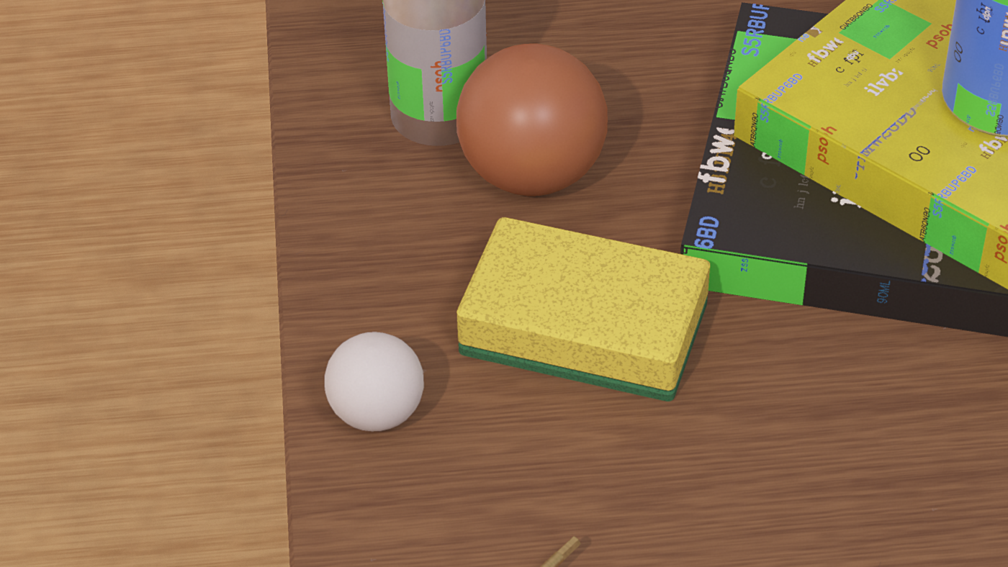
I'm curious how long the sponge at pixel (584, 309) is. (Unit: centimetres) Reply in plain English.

Looks like 9.6 cm.

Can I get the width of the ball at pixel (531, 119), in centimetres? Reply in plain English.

Close to 6.5 cm.

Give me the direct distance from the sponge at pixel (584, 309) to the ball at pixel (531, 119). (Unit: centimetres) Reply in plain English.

My estimate is 9.1 cm.

